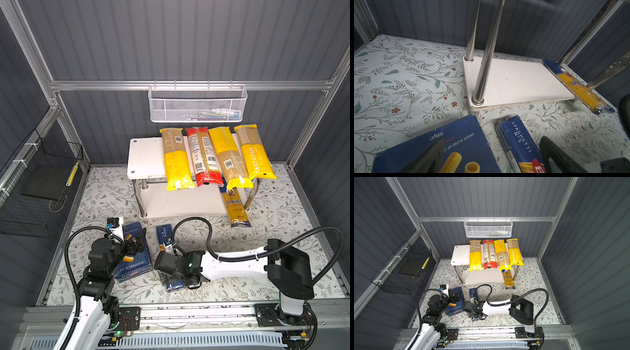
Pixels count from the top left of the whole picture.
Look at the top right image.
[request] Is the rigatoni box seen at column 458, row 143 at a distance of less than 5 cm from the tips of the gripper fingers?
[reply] nope
